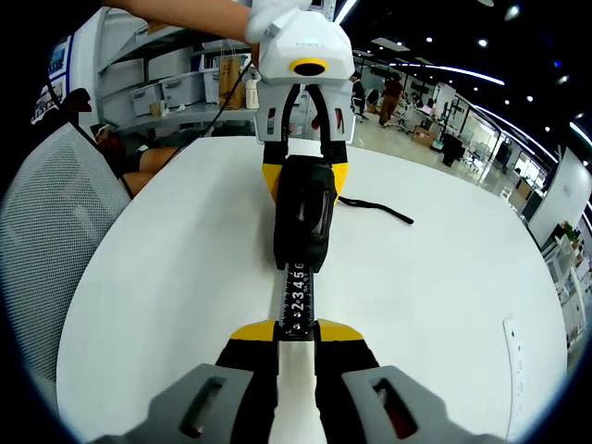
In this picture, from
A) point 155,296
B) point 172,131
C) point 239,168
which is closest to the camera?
point 155,296

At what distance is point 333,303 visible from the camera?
0.16 meters

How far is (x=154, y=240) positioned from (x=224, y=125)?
1518 mm

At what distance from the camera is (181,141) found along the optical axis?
43.22 inches

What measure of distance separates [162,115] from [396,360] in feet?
4.42

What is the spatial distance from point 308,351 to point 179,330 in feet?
0.35

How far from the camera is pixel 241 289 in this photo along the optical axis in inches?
6.36

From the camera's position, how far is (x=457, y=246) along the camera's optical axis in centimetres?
23.1

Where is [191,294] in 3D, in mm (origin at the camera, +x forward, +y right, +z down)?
(149, -97, 60)

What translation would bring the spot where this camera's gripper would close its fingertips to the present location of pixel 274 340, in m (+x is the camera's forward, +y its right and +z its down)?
(-0.045, -0.016, -0.009)

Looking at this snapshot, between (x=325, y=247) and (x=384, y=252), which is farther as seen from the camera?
(x=384, y=252)

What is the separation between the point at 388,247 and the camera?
0.708 feet

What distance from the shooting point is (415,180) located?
1.190 ft

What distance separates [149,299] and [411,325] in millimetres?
249

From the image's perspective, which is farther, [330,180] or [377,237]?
[377,237]

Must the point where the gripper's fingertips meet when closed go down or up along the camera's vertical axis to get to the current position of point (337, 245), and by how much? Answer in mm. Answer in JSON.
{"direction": "up", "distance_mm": 43}

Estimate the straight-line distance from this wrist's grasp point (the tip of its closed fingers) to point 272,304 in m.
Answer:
0.04

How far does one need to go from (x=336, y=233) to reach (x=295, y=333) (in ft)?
0.45

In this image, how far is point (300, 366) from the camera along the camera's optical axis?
120 mm

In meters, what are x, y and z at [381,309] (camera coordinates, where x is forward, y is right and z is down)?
(0.159, 0.076, 0.075)

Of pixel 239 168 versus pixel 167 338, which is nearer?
pixel 167 338

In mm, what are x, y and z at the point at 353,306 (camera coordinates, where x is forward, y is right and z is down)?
(161, 49, 70)

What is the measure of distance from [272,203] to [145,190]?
0.23 metres

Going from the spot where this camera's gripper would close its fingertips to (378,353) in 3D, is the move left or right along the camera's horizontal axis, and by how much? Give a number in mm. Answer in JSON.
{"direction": "right", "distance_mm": 62}

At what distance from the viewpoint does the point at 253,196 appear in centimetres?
25.6

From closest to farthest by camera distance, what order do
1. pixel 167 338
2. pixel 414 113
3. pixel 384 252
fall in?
pixel 167 338 → pixel 384 252 → pixel 414 113

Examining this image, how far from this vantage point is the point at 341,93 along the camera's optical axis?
0.500ft
